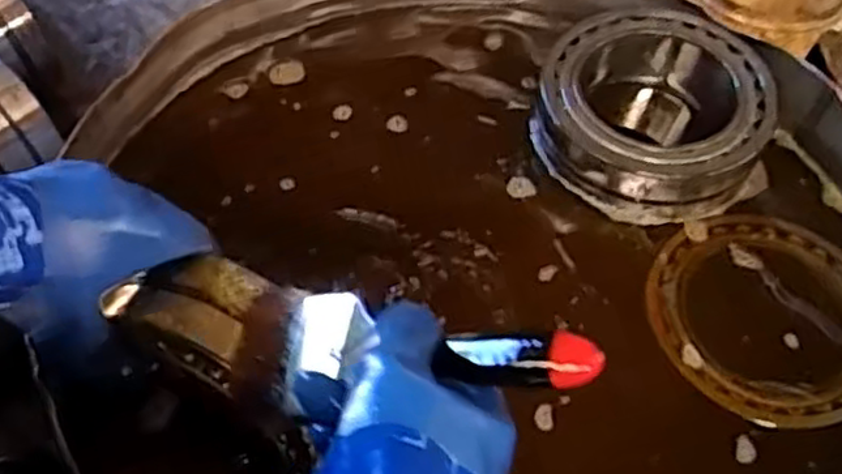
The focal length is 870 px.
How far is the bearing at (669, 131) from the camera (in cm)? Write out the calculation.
Endpoints: (529, 119), (777, 117)
Actual size ≈ 17.8 cm
Size in the image = √((777 - 529)² + (119 - 117)²) = 248 px
Depth = focal length · actual size / size in the image = 870 · 17.8 / 248 = 62.4 cm
